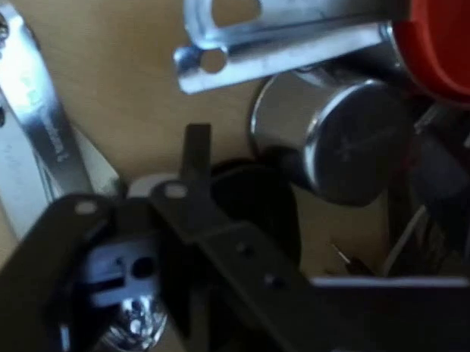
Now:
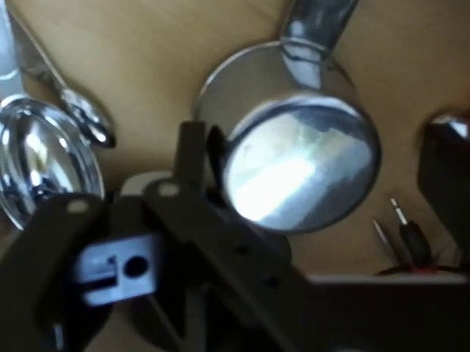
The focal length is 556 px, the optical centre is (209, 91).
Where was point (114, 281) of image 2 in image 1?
on the gripper
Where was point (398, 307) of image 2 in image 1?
on the gripper
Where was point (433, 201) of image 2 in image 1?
on the gripper
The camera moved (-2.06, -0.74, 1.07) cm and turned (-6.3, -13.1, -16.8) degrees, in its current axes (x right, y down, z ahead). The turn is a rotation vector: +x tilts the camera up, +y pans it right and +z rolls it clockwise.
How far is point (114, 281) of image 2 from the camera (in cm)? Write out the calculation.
In image 1: it moves with the camera, so can't triangulate
Depth ≈ 11.6 cm
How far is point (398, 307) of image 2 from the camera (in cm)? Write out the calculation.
In image 1: it moves with the camera, so can't triangulate
Depth ≈ 8.9 cm
